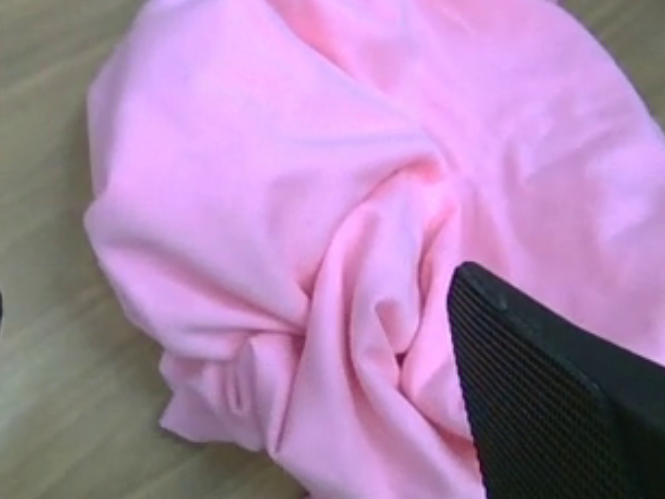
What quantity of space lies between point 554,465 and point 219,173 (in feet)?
0.54

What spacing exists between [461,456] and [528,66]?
15.5cm

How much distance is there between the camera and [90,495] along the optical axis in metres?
0.28

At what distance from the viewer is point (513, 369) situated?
118 mm

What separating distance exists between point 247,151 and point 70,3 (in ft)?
0.38

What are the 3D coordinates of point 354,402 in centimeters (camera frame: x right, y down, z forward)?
(0.6, 4.4, 25.4)

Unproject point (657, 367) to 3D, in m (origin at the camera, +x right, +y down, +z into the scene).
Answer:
(0.037, 0.013, 0.102)

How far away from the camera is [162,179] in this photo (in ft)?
0.81

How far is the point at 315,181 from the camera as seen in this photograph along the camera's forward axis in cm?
25.8

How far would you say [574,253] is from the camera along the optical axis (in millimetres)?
285

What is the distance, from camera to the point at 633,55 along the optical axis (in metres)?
0.39

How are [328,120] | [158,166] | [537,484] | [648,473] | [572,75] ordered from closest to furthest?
[648,473] < [537,484] < [158,166] < [328,120] < [572,75]

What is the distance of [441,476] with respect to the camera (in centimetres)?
25.3

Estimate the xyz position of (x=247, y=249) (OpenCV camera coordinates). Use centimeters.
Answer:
(-2.5, 0.0, 25.0)

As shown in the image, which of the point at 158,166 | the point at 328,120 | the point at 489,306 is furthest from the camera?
the point at 328,120

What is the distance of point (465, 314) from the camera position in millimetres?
143

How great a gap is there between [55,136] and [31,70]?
2.7cm

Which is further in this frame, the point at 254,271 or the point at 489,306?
the point at 254,271

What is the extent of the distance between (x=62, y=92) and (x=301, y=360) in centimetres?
13.6

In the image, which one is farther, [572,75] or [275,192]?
[572,75]

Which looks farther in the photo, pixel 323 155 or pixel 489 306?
pixel 323 155

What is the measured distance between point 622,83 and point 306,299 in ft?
0.50

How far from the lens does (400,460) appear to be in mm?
255
